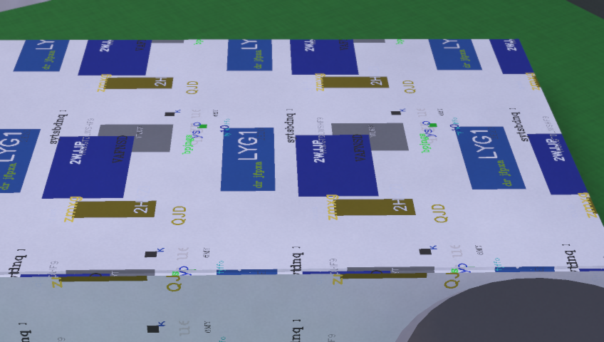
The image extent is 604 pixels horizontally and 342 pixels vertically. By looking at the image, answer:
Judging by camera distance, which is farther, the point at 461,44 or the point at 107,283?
the point at 461,44

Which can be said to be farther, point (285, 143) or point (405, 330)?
point (285, 143)

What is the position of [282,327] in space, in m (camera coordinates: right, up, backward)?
(-0.005, -0.043, -0.292)

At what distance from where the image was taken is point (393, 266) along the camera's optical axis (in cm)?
28.3

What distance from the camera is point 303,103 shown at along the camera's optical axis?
354 mm

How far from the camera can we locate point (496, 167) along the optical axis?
12.76 inches

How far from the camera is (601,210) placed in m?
0.363

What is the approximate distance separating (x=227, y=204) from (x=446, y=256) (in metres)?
0.064

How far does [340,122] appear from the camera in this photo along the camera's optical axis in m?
0.344

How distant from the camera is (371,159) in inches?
12.84

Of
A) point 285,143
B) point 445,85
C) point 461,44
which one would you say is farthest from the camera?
point 461,44

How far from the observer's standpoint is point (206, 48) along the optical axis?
38.6 cm

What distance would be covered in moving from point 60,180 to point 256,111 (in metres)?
0.070

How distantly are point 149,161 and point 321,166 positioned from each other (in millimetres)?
52

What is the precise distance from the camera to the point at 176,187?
31.3 centimetres

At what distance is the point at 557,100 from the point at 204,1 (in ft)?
0.564

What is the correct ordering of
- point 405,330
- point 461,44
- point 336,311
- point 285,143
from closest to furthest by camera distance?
point 405,330
point 336,311
point 285,143
point 461,44

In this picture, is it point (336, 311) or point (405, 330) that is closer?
point (405, 330)

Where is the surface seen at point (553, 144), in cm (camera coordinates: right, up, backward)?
(7.9, 0.8, -33.5)

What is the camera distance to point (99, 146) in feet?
1.084

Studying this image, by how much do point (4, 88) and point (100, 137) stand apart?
4.8 cm

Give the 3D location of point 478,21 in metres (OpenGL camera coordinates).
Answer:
(0.080, 0.068, -0.485)

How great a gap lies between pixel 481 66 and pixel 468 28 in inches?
4.11
